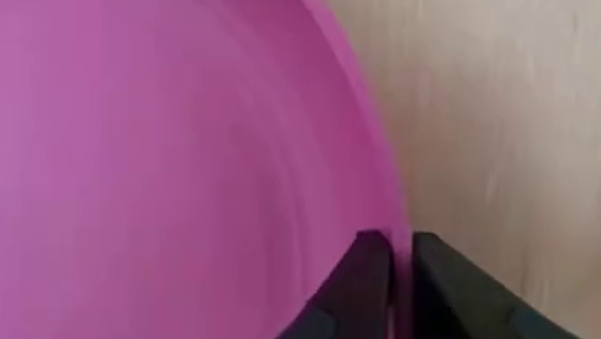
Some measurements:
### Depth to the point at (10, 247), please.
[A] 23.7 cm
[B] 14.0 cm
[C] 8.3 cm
B

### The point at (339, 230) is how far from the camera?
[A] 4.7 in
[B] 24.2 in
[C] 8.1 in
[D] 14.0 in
A

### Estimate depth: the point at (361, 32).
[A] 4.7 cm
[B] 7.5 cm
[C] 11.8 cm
C

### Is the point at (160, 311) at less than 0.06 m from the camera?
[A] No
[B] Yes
A

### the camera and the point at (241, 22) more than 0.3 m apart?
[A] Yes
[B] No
B

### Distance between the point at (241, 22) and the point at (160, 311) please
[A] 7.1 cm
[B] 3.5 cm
A

